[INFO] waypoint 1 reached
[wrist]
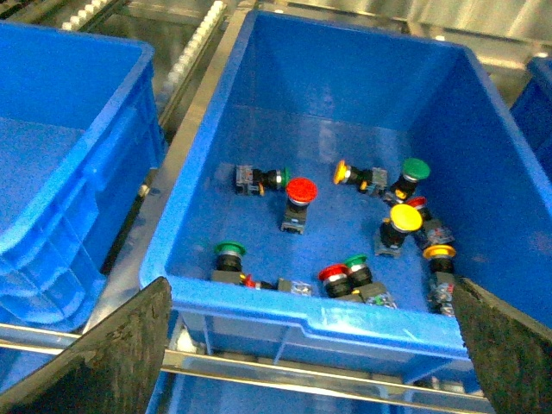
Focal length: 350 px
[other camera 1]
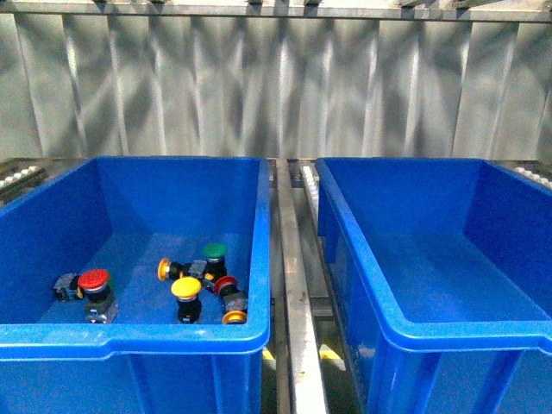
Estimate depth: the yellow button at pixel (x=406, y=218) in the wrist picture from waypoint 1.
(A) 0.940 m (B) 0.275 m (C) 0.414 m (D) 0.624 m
(C)
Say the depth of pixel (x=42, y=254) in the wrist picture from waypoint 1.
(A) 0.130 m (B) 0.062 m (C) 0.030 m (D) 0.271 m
(D)
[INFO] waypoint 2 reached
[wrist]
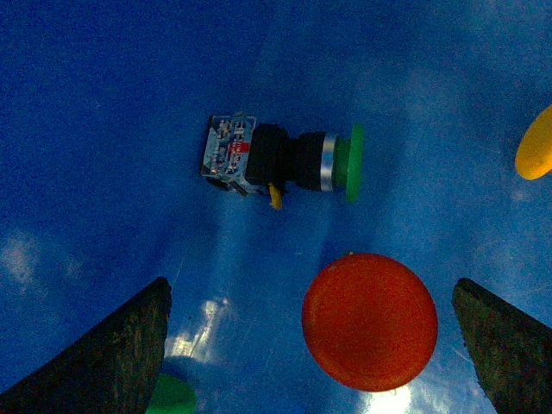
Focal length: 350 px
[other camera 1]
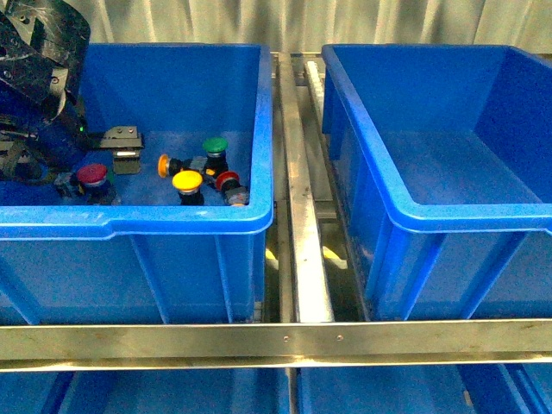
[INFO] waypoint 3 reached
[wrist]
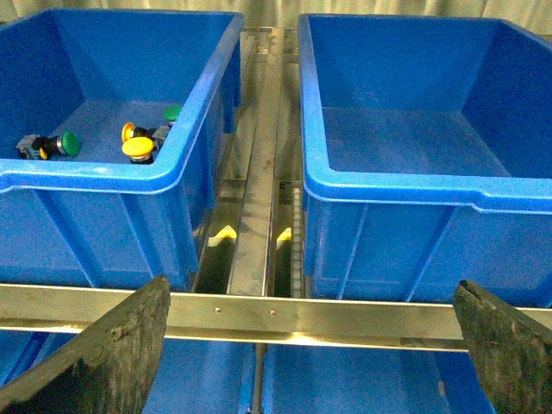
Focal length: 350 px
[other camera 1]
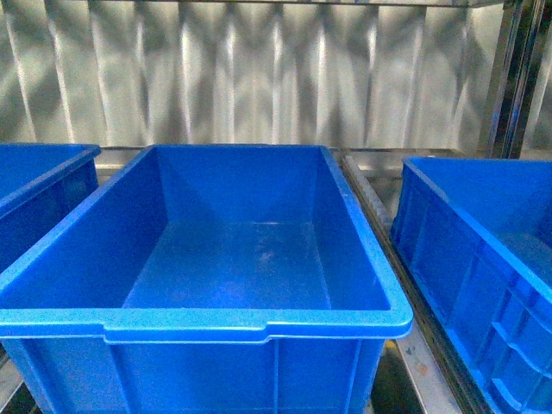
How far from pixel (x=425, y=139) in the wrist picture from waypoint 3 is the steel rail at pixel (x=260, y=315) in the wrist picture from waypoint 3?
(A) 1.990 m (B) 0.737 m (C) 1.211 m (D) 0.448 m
(D)
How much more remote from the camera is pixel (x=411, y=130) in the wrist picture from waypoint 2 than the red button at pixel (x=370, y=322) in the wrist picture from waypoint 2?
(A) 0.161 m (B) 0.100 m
(B)
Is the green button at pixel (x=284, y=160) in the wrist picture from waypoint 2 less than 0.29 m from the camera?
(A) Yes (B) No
(A)
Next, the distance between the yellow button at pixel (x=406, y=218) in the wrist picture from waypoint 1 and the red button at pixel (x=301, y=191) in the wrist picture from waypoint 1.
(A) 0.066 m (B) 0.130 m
(B)
